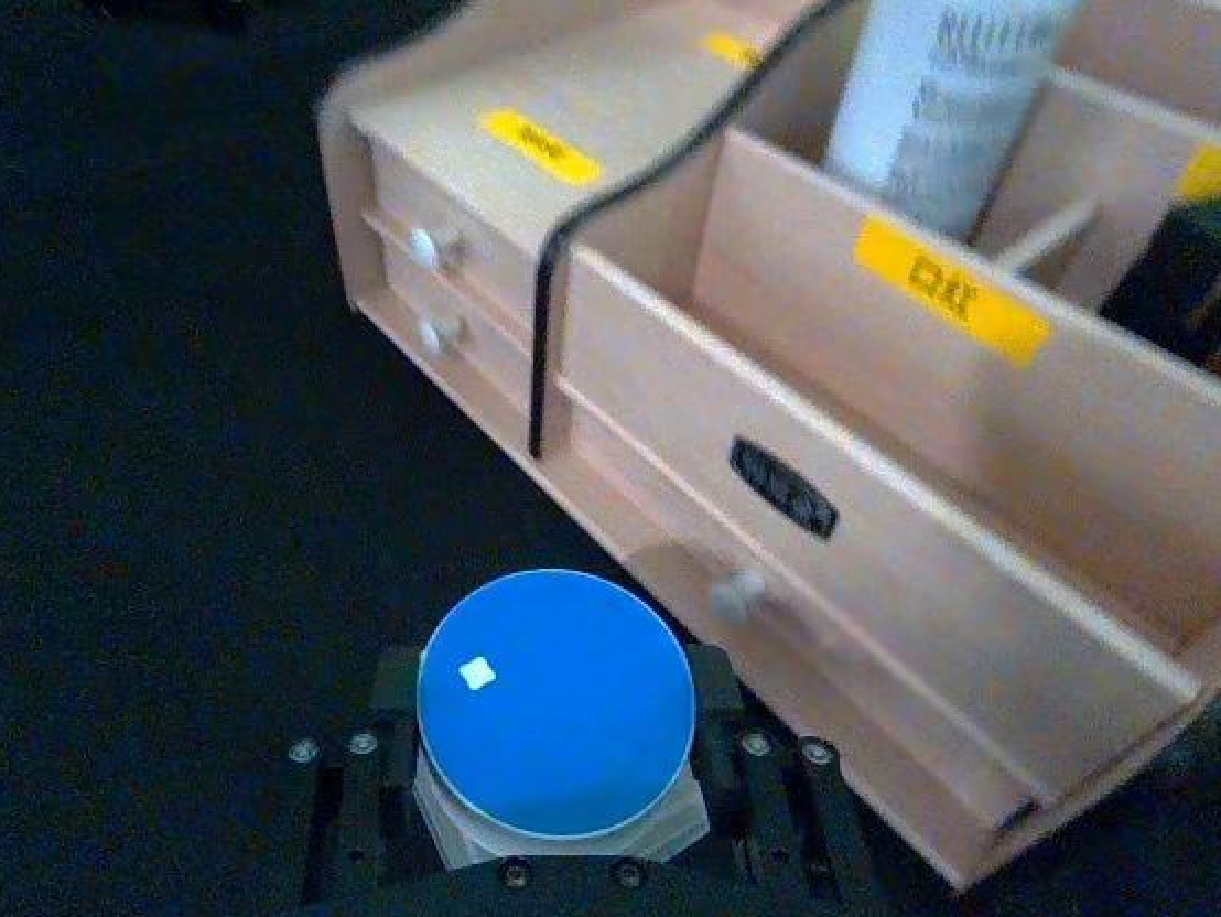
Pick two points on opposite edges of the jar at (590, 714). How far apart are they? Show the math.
True size ≈ 4.7 cm
Edge pixels: (418, 722), (696, 710)
Size in the image = sqrt((696 - 418)^2 + (722 - 710)^2) = 278 px
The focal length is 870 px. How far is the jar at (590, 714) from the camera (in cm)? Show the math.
Distance = focal length * true size / size in the image = 870 * 4.7 / 278 = 14.7 cm
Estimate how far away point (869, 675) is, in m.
0.22
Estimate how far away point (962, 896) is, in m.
0.21
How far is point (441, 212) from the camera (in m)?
0.28
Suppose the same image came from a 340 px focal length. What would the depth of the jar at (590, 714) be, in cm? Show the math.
Distance = focal length * true size / size in the image = 340 * 4.7 / 278 = 5.7 cm
